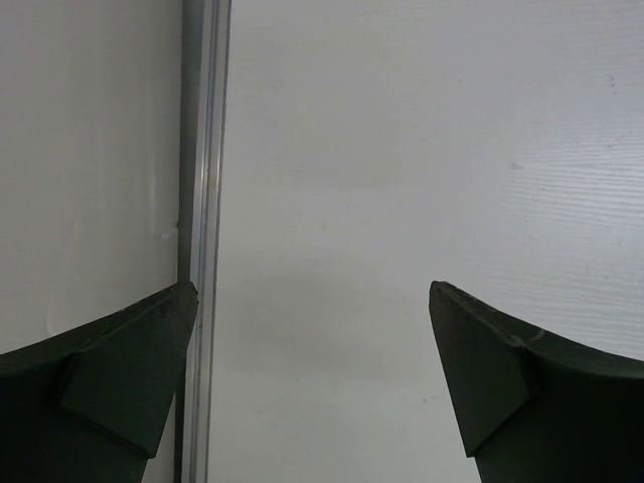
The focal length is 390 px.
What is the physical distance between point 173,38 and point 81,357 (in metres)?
0.434

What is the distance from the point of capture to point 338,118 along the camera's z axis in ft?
1.085

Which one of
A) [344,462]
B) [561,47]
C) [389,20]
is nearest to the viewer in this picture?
[561,47]

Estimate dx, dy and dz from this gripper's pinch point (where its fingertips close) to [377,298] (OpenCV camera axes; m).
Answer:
(0.050, 0.026, 0.176)

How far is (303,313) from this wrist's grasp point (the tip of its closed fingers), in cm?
20.3

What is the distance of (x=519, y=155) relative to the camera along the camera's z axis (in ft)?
0.943

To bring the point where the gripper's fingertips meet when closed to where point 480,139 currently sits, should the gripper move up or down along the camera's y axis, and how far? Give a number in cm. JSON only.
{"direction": "up", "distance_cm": 9.8}

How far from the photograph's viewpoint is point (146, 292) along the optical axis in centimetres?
40.8

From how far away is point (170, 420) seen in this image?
17.26 inches

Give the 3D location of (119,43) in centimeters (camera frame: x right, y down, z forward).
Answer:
(-18.5, -18.3, 35.0)

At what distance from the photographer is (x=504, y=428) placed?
3.49 inches

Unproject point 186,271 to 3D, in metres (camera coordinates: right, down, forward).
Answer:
(-0.155, 0.027, 0.442)

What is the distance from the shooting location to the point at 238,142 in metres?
0.362

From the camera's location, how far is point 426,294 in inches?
12.32

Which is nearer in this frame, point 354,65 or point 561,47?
point 561,47

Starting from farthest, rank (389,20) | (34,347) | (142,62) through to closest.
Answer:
(142,62) > (389,20) > (34,347)

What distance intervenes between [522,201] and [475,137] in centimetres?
6.0

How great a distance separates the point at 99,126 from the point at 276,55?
166 mm

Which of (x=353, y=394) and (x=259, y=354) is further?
(x=259, y=354)

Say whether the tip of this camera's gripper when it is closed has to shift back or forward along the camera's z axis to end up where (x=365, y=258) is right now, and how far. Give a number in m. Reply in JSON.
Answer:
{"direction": "forward", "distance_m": 0.178}

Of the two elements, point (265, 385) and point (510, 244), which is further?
point (265, 385)

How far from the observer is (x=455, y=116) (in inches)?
11.85

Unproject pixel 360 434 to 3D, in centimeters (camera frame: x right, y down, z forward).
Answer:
(3.1, 16.0, 33.5)

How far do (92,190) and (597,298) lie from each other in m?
0.406

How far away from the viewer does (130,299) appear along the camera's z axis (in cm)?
38.7

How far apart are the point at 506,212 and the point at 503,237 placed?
1.9 cm

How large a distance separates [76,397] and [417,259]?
266mm
